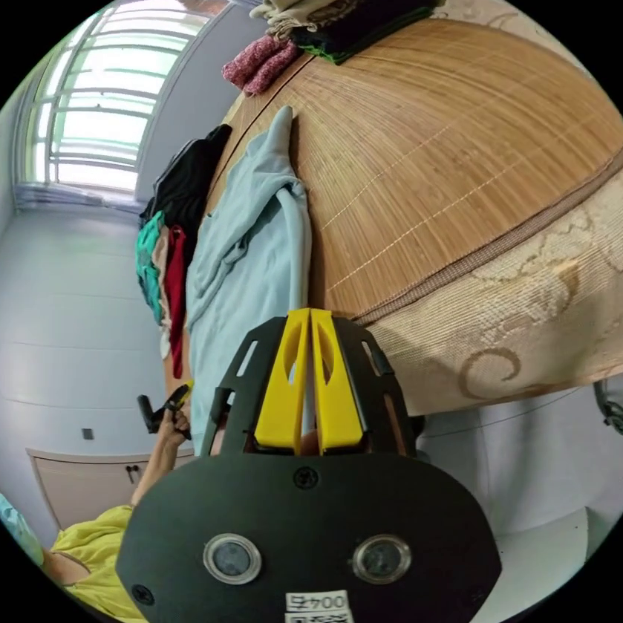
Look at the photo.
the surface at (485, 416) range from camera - 582 mm
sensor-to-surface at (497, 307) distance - 123 mm
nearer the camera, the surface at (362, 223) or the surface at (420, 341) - the surface at (420, 341)
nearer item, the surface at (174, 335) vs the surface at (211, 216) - the surface at (211, 216)
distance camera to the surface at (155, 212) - 981 mm
